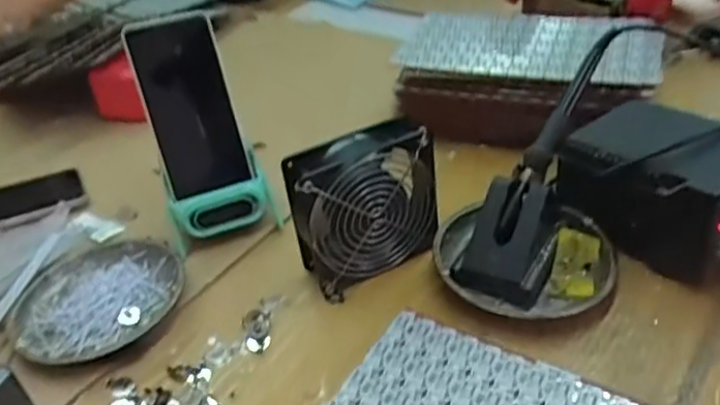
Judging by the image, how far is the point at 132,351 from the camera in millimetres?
505

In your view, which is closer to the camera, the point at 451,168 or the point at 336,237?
the point at 336,237

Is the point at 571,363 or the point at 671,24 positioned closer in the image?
the point at 571,363

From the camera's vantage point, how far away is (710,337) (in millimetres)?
466

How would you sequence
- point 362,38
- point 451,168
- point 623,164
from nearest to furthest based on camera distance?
point 623,164
point 451,168
point 362,38

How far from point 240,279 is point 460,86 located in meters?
0.297

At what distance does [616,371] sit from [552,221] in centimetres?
15.2

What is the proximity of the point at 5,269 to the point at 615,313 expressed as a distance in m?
0.523

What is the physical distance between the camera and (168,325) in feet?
1.706

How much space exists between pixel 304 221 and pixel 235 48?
0.699 m

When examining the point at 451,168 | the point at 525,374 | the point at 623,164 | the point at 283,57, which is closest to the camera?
the point at 525,374

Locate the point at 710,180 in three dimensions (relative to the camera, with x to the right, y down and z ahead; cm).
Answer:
(29.8, -1.9, 53.8)

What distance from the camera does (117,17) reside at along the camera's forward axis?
95.1 cm

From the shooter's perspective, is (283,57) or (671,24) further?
(283,57)

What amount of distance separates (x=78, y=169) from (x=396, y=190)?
1.340ft

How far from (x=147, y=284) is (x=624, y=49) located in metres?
0.494

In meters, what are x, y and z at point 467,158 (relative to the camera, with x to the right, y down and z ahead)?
(0.115, -0.047, 0.680)

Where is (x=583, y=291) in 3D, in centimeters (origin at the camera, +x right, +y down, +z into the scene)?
(17.6, 7.0, 49.7)

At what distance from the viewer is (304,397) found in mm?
457

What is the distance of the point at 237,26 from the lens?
1.072 m

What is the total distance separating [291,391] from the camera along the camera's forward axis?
0.471 m

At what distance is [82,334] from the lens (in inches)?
20.05

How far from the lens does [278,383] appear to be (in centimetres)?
47.6
